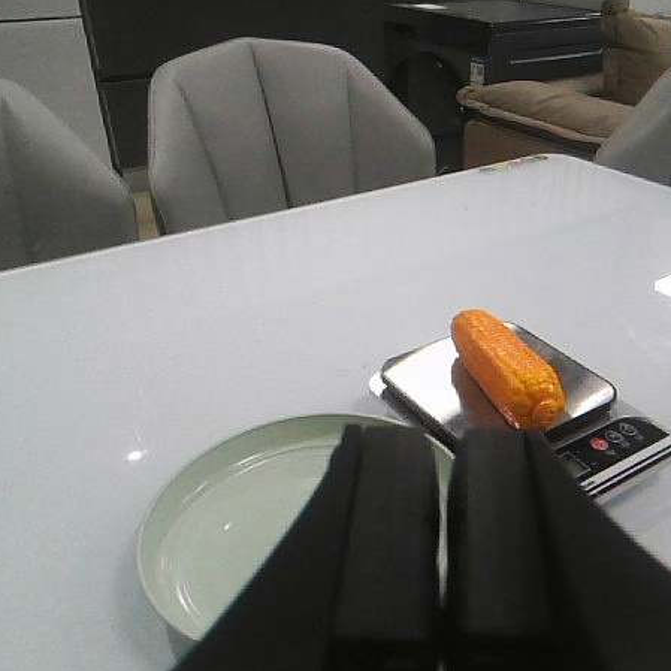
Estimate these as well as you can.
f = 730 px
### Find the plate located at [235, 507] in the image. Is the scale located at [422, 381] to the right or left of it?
Right

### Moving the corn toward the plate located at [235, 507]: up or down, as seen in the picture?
Down

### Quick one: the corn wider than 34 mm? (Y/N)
Y

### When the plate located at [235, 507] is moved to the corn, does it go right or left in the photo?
Right

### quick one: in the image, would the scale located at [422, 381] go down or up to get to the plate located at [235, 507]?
Down

